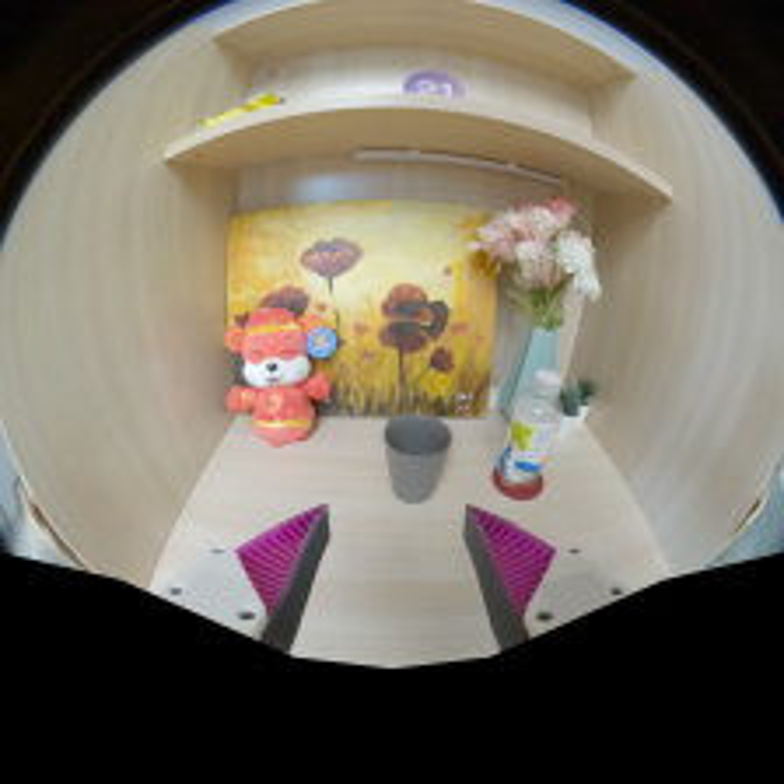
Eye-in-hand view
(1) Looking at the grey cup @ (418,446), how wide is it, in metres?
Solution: It's about 0.063 metres across.
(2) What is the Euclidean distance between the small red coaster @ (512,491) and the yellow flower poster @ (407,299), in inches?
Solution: roughly 14.1 inches
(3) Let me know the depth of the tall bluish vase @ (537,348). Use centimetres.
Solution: I'd say 47.3 centimetres.
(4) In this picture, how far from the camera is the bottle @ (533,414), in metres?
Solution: Maybe 0.363 metres.
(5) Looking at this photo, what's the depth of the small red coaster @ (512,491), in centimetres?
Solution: About 42.2 centimetres.
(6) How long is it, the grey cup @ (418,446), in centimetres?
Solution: It's about 11.7 centimetres long.
